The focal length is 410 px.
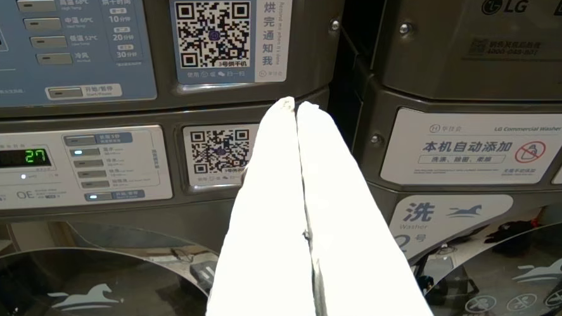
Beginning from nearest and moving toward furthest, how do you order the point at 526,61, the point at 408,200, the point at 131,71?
the point at 131,71 < the point at 526,61 < the point at 408,200

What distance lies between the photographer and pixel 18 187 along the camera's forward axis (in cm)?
42.5

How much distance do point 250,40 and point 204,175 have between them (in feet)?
0.556

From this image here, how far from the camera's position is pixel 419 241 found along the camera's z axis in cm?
58.9

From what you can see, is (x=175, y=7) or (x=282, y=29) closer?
(x=175, y=7)

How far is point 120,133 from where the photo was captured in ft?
1.293

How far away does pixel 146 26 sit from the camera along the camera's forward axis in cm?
32.7

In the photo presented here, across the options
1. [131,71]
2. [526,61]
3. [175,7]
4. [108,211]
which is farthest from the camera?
[108,211]

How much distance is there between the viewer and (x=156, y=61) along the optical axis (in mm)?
352

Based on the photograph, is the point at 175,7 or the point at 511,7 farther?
the point at 511,7

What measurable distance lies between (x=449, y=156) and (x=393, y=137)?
70mm

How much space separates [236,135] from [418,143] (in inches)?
7.91

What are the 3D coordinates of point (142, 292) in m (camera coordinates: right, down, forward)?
(-0.209, 0.203, 0.624)

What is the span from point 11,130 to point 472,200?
525 millimetres

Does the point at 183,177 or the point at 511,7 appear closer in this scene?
the point at 511,7

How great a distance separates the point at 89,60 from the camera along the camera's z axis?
1.102 ft

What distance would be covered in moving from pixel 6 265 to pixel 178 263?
0.241m

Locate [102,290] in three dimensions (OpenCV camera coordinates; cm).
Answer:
(-26.6, 19.7, 61.3)

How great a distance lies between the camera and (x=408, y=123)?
452mm

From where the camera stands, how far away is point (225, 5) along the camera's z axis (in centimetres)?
33.1

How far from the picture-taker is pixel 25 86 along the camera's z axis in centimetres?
34.4

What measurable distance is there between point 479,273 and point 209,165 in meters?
0.493

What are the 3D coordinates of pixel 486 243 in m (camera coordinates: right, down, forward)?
(0.296, 0.122, 0.620)
